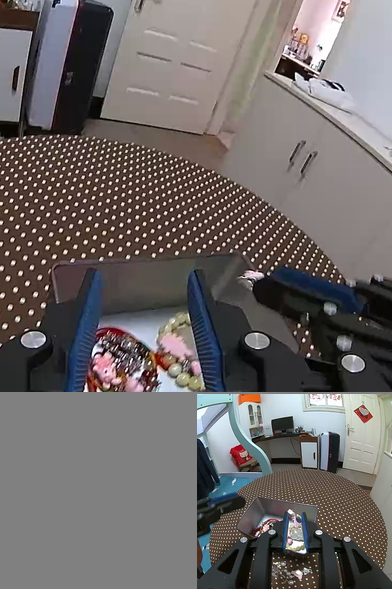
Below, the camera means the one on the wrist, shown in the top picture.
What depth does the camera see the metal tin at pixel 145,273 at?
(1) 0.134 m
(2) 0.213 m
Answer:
(2)
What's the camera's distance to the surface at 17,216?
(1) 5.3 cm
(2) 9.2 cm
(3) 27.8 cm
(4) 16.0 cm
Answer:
(3)
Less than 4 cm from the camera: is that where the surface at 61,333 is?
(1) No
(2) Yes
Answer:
(1)
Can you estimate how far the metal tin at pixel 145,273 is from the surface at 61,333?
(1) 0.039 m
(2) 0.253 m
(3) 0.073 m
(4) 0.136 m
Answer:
(4)
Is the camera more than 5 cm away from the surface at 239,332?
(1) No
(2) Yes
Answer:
(2)
